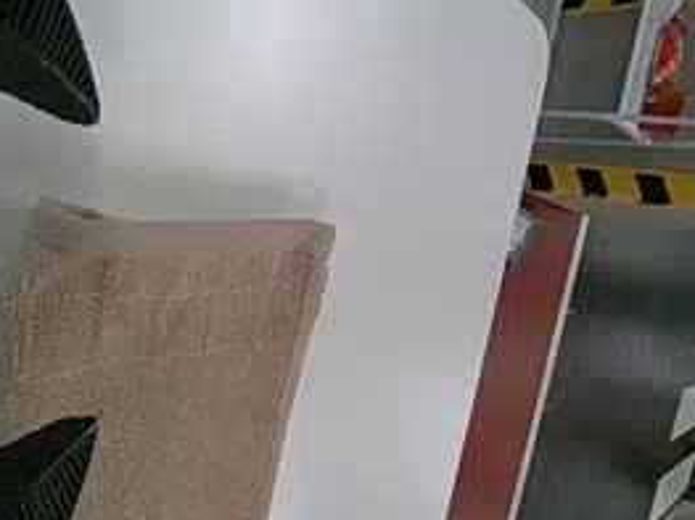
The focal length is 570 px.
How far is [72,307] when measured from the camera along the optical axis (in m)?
0.219

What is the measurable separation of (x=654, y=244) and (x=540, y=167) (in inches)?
93.65

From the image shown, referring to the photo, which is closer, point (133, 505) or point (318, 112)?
point (133, 505)

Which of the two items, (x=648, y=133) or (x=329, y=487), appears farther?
(x=648, y=133)

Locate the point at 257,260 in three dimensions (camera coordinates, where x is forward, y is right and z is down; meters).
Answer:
(0.282, -0.044, 0.000)

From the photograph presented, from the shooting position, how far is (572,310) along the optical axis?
3.087 metres

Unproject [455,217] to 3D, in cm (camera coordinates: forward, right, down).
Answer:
(43.2, 8.1, -3.1)

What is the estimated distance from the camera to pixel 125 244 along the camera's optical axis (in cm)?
21.9

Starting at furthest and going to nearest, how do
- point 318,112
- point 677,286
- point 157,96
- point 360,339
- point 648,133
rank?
1. point 677,286
2. point 648,133
3. point 360,339
4. point 318,112
5. point 157,96

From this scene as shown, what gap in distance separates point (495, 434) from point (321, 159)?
8.627ft

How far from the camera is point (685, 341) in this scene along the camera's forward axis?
213.05 inches

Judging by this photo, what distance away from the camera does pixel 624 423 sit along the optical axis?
4373 millimetres

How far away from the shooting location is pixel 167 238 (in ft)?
0.765

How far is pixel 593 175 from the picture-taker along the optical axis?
197.2 centimetres

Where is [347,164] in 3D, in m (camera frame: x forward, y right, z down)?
(0.336, 0.000, -0.056)

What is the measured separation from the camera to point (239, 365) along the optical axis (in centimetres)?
29.0

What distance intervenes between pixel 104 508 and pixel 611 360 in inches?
158.59

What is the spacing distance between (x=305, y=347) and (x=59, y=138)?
0.166 m

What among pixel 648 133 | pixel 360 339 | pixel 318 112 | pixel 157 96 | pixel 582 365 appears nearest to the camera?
pixel 157 96

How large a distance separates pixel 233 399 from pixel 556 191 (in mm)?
1993

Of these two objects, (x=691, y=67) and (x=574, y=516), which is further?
(x=574, y=516)

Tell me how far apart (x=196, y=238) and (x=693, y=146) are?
1838 mm

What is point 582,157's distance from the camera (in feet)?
6.494
